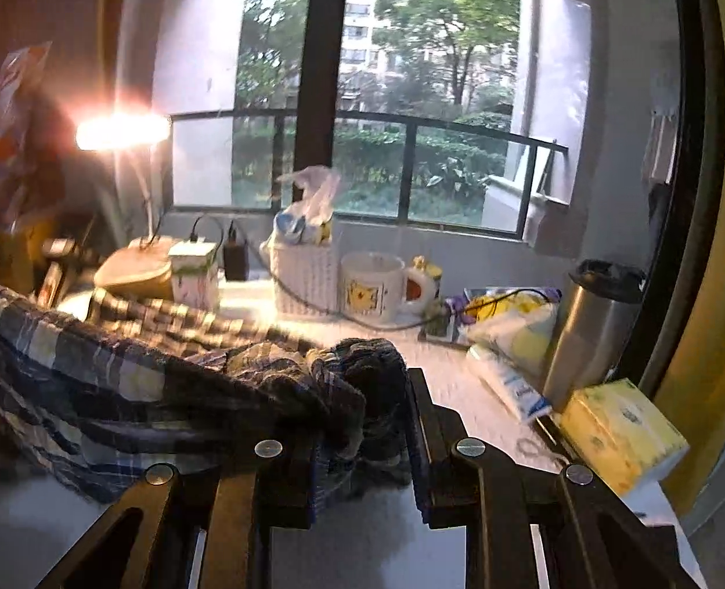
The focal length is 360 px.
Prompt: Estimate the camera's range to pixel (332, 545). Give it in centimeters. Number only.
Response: 20.9

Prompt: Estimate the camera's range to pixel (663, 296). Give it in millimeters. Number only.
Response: 593

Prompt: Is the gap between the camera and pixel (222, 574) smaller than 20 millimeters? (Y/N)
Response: N

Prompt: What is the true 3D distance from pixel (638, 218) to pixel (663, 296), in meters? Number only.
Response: 1.245

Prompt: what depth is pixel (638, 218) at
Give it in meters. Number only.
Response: 1.459

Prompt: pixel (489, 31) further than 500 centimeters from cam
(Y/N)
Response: N

